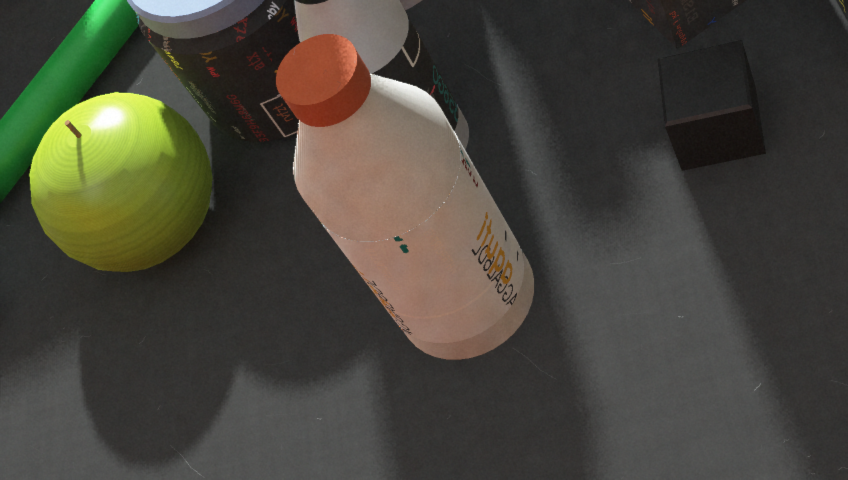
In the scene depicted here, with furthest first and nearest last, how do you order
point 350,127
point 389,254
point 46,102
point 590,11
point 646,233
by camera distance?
point 46,102
point 590,11
point 646,233
point 389,254
point 350,127

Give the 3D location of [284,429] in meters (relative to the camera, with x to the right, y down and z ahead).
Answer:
(-0.058, 0.079, 0.649)

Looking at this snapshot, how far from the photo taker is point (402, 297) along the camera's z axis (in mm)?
597

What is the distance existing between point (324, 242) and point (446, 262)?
0.410 feet

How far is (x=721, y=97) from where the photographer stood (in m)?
0.617

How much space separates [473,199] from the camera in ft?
1.899

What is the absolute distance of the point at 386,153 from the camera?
1.770 feet

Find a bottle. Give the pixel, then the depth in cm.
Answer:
(403, 201), 54.7 cm

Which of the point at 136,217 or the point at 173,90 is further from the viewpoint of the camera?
the point at 173,90

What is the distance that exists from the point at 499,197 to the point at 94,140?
0.177 meters

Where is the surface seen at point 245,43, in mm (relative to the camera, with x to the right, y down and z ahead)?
(-78, -86, 675)

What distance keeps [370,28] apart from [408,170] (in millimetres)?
95

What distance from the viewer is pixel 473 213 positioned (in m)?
0.580

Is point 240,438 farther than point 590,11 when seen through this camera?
No

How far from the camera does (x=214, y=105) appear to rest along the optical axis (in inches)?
28.12

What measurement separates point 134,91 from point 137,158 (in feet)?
0.425

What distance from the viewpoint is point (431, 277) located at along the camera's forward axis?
23.01 inches

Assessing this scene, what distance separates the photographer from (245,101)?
704mm
